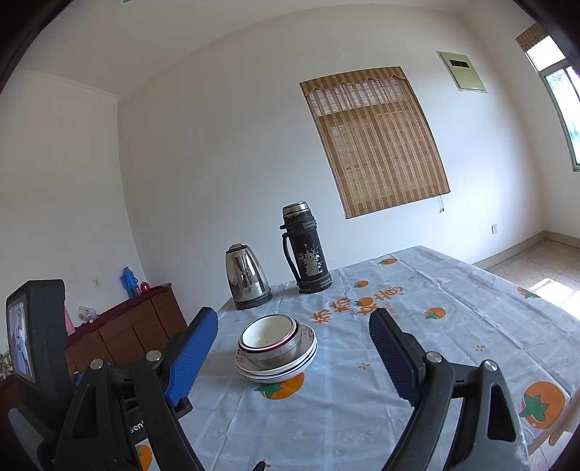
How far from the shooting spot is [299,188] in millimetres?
2056

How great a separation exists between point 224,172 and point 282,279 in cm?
124.0

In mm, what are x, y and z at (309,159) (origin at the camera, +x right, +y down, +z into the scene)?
(167, -855, 1996)

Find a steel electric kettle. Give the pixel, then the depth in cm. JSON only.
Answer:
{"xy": [248, 277], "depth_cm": 85.6}

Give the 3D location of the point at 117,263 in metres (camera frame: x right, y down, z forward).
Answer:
(-2.135, 0.171, 2.108)

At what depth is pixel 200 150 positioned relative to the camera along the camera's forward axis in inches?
83.43

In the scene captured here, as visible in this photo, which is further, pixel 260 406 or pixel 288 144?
pixel 288 144

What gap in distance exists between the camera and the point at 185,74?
1.991 meters

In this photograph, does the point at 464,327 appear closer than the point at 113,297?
Yes

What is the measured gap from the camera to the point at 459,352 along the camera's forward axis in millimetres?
275

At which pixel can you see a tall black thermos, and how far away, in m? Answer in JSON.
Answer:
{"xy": [306, 248], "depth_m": 0.798}

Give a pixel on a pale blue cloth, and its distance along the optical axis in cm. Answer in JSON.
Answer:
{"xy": [452, 326], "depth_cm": 35.0}

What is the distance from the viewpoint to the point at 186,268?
238.1 cm

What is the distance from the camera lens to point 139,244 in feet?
8.037

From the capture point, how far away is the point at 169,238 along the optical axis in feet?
7.716

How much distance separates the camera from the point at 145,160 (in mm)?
2241

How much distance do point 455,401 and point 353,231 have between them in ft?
6.393

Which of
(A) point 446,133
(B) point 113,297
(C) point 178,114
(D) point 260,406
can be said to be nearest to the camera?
(D) point 260,406

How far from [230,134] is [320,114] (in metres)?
0.951

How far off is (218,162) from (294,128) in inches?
33.82
